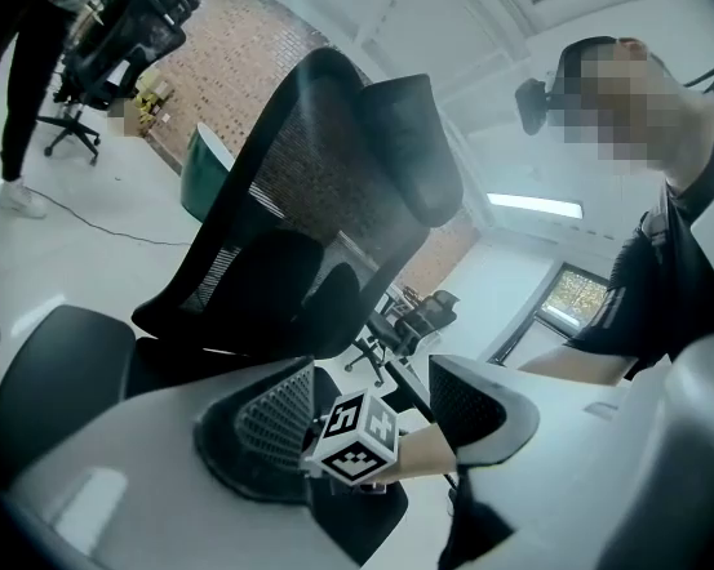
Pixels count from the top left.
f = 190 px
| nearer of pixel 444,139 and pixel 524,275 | pixel 444,139 |
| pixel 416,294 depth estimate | 307.1 cm |
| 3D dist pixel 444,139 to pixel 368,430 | 54.6 cm |
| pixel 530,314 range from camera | 200.9 cm |
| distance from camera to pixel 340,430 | 19.2 cm |
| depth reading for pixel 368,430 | 18.2 cm |
